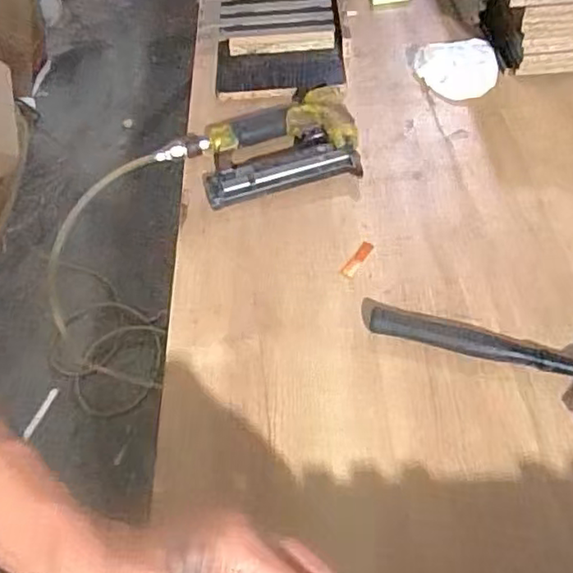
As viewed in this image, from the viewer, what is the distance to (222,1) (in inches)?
36.52

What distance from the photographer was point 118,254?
68.47 inches

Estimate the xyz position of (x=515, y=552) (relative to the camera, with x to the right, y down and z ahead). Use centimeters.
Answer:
(16.7, 18.3, 50.5)

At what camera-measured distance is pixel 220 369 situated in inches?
23.41

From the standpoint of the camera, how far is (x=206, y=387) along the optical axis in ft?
1.923

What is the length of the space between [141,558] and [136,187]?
153.9 cm

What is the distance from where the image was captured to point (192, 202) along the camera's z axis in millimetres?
705

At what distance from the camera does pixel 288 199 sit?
2.287 feet

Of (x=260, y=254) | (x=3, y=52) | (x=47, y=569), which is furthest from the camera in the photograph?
(x=3, y=52)

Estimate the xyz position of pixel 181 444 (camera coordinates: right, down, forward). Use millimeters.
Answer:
(-88, 121, 551)

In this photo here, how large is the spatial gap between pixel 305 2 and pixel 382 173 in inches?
14.63

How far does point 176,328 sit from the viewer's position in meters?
0.614

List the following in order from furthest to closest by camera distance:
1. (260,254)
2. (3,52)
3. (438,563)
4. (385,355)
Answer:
(3,52), (260,254), (385,355), (438,563)

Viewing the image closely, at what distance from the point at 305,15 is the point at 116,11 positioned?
6.305 feet

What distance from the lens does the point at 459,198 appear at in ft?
2.278

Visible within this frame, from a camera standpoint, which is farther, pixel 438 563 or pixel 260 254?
pixel 260 254

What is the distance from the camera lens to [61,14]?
8.046ft

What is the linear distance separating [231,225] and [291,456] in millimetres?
254

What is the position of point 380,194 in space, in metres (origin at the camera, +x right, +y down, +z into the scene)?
(0.108, -0.114, 0.700)

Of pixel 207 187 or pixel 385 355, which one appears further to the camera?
pixel 207 187

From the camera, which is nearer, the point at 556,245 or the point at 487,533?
the point at 487,533

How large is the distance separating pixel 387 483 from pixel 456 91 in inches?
19.75

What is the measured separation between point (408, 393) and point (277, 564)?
22.4cm
